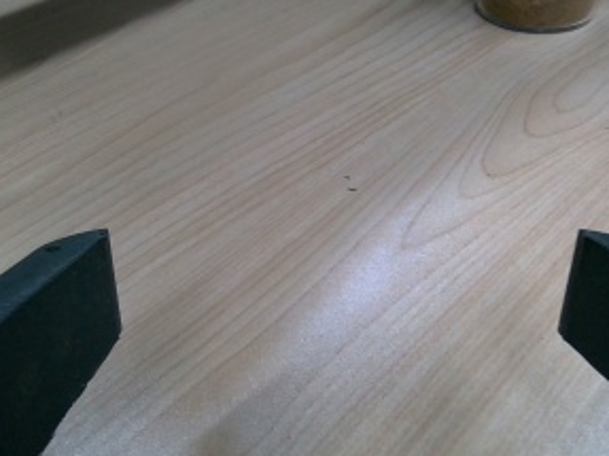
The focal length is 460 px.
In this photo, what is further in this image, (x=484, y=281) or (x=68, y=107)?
(x=68, y=107)

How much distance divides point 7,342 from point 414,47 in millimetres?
235

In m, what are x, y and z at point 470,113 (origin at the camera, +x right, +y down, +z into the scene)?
(0.073, -0.051, 0.205)

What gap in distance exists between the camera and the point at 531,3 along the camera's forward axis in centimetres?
24.3

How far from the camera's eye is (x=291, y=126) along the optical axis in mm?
207

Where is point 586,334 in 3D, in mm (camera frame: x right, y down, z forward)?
(53, 20, 88)

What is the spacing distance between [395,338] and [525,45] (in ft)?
0.599

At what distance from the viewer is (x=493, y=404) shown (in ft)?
0.416

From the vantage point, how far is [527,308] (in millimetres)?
144

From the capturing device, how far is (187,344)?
0.468 feet

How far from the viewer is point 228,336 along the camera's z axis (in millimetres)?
144

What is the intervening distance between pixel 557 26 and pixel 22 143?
27.9cm

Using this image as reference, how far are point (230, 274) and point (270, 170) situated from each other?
51mm

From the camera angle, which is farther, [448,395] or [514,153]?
[514,153]

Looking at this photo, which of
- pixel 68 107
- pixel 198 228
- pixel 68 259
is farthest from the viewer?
pixel 68 107

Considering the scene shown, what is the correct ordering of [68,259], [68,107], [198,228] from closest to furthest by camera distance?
[68,259]
[198,228]
[68,107]

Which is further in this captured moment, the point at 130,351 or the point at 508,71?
the point at 508,71

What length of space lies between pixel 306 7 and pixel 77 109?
0.148 meters

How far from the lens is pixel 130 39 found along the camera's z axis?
10.56 inches

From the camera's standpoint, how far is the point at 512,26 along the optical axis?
255 millimetres

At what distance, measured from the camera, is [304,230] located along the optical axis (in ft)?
0.553

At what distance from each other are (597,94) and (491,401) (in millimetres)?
158

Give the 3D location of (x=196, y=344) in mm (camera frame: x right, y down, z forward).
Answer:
(-34, 36, 142)
